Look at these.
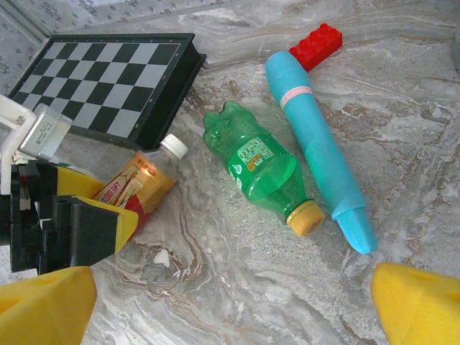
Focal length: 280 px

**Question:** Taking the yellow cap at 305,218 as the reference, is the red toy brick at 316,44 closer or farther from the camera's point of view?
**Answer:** farther

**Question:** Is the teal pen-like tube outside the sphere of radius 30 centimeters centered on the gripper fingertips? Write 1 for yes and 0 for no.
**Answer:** 0

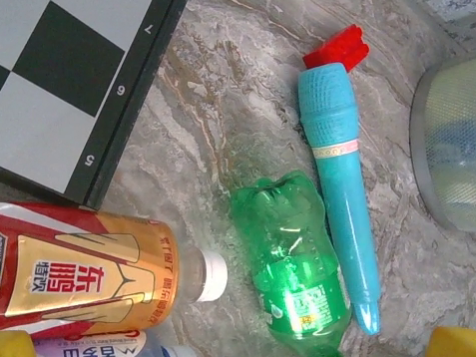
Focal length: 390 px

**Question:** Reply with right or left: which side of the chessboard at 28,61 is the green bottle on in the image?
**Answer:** right

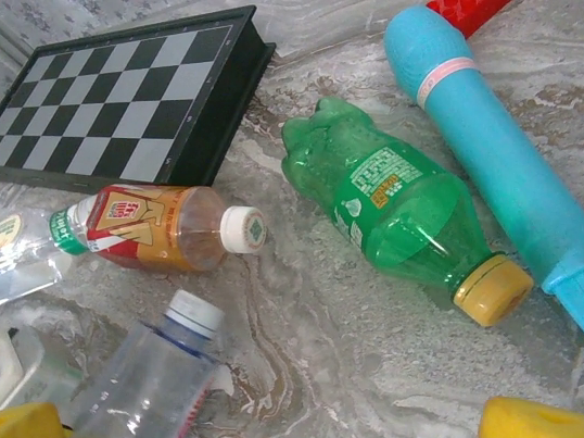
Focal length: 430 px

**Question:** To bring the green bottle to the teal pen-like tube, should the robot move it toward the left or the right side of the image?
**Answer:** right

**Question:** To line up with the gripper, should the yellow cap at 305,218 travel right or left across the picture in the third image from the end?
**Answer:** left

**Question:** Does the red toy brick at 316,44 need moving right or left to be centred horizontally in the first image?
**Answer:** left

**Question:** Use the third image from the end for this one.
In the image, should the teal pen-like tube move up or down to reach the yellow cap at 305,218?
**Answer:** down

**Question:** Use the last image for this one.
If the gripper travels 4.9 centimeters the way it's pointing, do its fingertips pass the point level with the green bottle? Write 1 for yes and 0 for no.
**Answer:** 0

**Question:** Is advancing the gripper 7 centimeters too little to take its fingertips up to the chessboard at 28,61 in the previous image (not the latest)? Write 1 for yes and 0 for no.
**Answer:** 1

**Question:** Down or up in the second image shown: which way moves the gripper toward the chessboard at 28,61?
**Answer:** up

